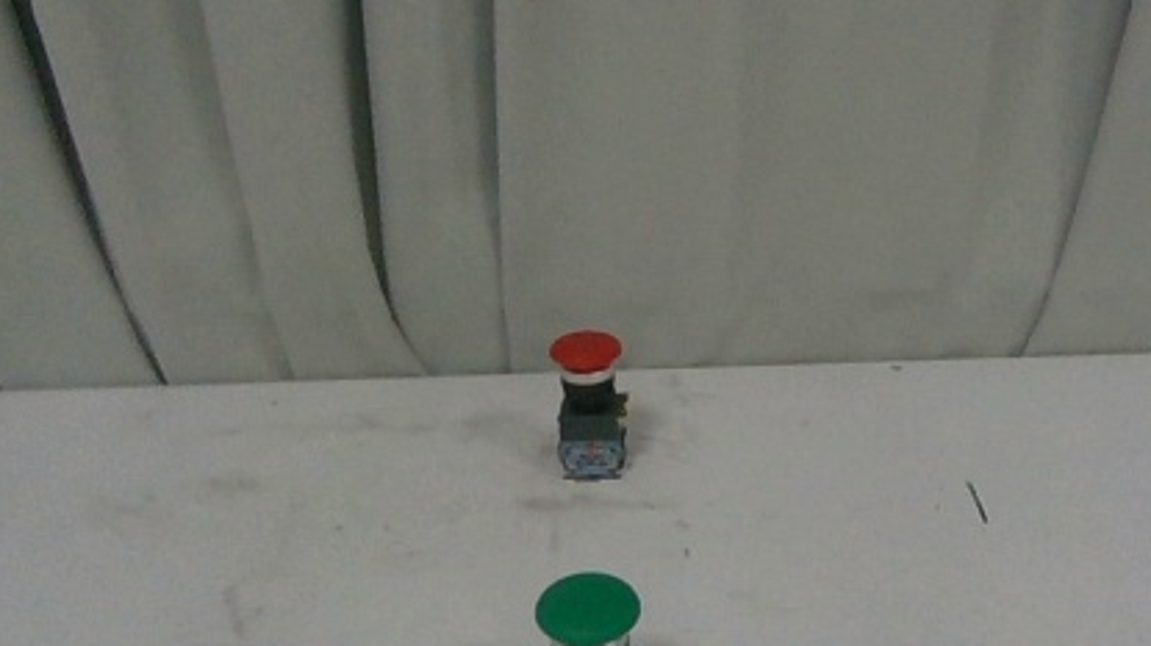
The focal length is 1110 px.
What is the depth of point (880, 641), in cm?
49.3
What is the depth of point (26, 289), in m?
0.664
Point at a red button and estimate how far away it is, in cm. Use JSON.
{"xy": [583, 353], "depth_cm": 57.9}
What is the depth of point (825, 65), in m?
0.591
